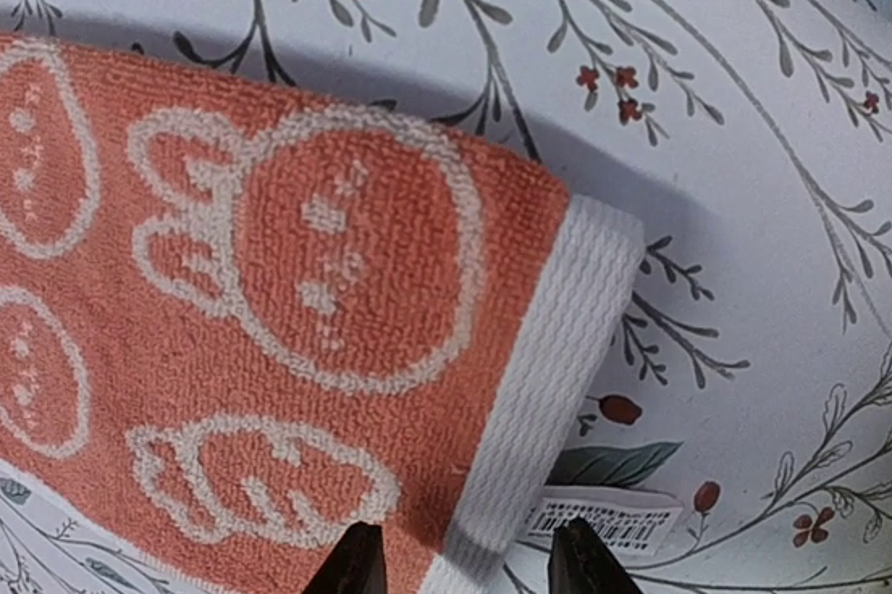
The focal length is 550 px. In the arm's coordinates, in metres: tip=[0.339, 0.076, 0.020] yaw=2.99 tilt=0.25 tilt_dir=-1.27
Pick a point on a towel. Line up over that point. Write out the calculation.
Towel: at (257, 318)
Going straight down, the gripper lands at: (471, 521)
Offset right in the image ~ -0.039 m
Offset up in the image ~ 0.042 m
Image right, in the arm's axes = (cos(yaw), sin(yaw)) = (cos(2.99), sin(2.99)) = (-0.989, 0.151)
Image up, in the arm's axes = (-sin(yaw), cos(yaw)) = (-0.151, -0.989)
Move = offset right * image right + offset up * image up = -0.039 * (-0.989, 0.151) + 0.042 * (-0.151, -0.989) = (0.032, -0.047) m
Target = tip + move = (0.339, 0.076) + (0.032, -0.047) = (0.371, 0.029) m
Distance to move = sqrt(0.032**2 + (-0.047)**2) = 0.057 m
Lined up to begin with (within 0.02 m)? 0.057 >= 0.02, so no
